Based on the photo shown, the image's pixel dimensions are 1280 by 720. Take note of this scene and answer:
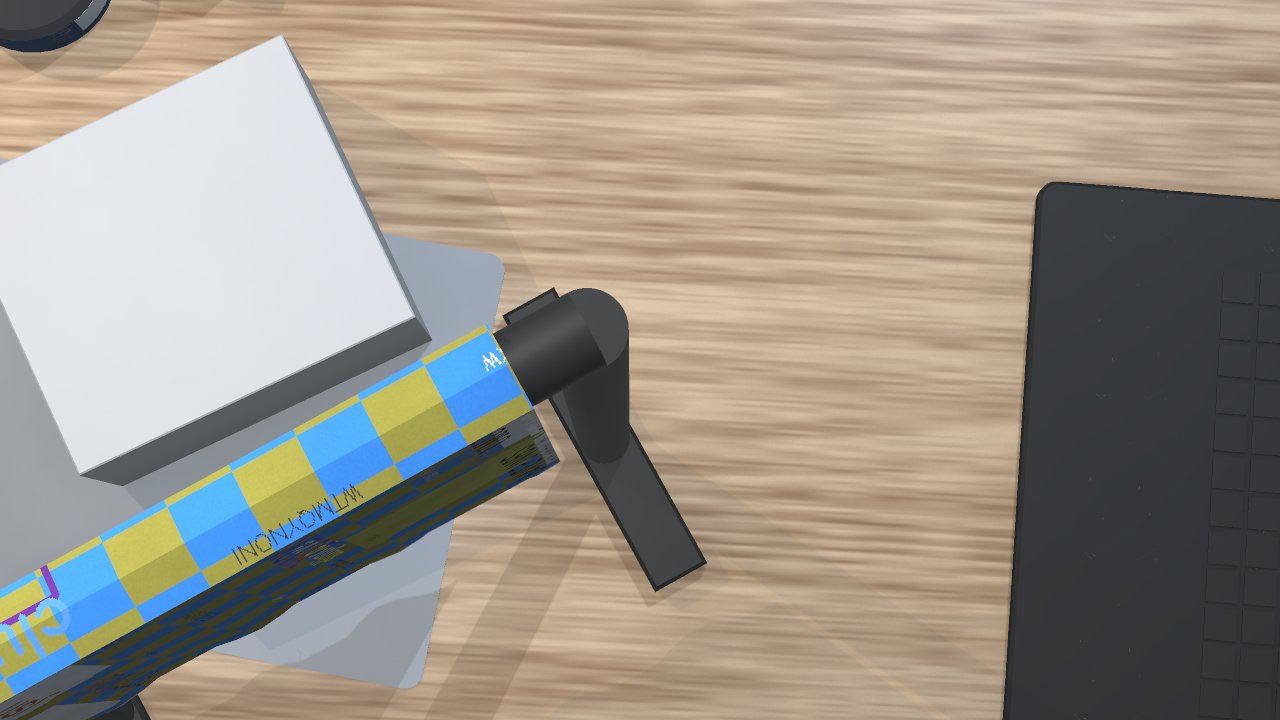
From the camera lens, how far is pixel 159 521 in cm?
69.7

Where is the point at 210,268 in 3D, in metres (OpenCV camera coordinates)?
(-0.203, -0.043, 1.097)

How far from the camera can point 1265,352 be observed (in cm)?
117.9

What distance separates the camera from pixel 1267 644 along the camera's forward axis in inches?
45.83

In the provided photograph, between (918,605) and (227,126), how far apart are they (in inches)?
16.43

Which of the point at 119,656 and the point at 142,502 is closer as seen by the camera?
the point at 119,656

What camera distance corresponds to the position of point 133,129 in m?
1.104

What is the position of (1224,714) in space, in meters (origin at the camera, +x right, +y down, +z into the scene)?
(0.291, 0.177, 1.159)

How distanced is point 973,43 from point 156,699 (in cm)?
53.6

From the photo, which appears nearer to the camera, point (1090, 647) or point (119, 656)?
point (119, 656)

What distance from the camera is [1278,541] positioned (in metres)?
1.169

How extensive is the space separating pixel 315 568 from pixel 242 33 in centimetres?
48.8

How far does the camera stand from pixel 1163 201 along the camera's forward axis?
1.188m

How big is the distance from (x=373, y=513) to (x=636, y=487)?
1.451 feet

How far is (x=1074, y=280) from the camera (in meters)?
1.184

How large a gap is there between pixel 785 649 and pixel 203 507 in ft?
1.738

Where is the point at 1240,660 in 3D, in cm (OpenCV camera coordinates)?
(30.0, 15.0, 116.2)

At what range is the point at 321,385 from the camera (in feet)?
3.820

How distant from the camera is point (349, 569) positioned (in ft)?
2.827

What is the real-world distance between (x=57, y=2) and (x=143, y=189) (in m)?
0.136
